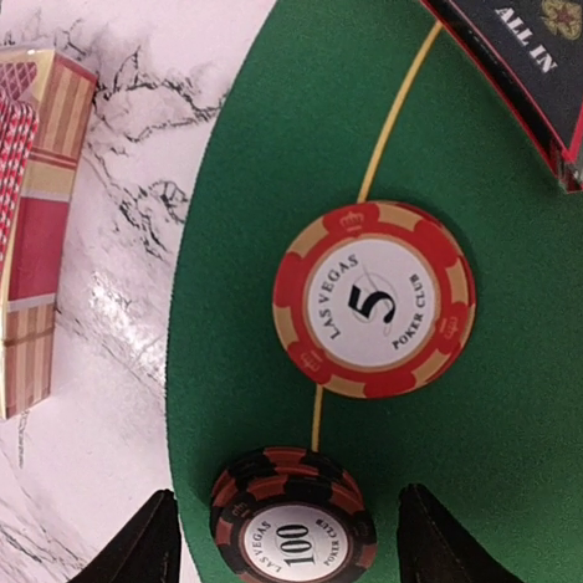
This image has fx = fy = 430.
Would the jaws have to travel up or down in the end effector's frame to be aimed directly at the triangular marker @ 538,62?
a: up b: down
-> a
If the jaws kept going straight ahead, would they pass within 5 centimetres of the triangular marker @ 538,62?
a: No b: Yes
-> a
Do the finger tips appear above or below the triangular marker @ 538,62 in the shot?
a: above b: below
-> b
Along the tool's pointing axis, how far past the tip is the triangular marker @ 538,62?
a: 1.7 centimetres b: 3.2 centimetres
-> b
